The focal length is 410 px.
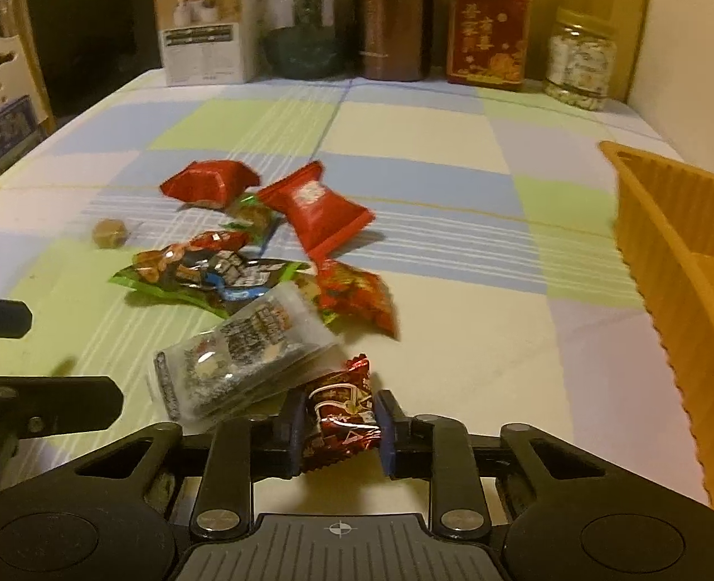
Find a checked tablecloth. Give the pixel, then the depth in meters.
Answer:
(452, 182), 0.316 meters

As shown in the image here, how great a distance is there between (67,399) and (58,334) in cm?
13.3

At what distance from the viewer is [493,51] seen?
47.5cm

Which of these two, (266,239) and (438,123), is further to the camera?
(438,123)

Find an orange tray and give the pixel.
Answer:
(703, 271)

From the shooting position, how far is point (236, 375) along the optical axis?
158 millimetres

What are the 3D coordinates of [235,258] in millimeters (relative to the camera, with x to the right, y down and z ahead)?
(-65, -17, 216)

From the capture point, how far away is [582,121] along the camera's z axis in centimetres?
45.3

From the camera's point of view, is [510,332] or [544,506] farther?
[510,332]

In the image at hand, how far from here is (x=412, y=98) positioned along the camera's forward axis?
466mm

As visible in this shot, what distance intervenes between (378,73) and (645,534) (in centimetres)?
57.4

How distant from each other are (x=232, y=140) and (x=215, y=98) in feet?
0.498

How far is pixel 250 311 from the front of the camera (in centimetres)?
17.7

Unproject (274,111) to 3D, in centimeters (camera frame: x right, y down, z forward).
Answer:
(-9.0, -20.0, 43.2)

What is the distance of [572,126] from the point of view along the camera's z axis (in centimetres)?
43.3

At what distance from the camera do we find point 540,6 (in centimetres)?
48.3

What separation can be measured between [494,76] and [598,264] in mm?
375

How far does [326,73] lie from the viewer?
1.714 feet

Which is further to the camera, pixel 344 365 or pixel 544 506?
pixel 344 365
